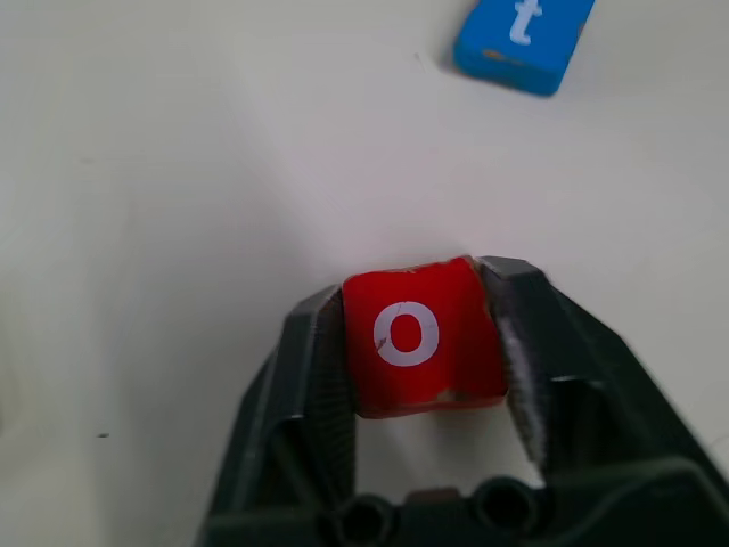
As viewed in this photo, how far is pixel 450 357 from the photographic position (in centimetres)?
9.4

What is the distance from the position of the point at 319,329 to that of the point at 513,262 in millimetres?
42

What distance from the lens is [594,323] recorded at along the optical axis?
7.2 centimetres

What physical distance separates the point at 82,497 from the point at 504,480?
0.288 feet

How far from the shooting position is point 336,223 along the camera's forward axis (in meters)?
0.110

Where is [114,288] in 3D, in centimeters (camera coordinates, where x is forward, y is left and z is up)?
(11.1, 6.1, -0.4)

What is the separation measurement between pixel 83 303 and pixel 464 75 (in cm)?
11.7

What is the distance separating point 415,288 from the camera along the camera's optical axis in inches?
3.96

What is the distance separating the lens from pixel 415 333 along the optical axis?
9.7cm

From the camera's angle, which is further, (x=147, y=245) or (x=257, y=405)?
(x=147, y=245)

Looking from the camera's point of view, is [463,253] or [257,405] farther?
[463,253]

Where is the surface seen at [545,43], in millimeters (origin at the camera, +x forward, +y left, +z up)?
(116, -49, 60)

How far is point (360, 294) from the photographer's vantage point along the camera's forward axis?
0.103 metres

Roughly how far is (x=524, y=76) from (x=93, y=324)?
0.126m

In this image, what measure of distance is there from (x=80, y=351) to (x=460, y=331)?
89mm

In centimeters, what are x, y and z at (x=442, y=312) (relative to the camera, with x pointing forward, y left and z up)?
(9.7, -1.8, -0.9)

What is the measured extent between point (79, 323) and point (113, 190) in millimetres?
37

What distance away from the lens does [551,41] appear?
4.59 inches

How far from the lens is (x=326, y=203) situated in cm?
11.4

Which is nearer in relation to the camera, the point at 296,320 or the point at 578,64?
the point at 296,320

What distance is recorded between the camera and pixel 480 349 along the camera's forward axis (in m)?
0.094
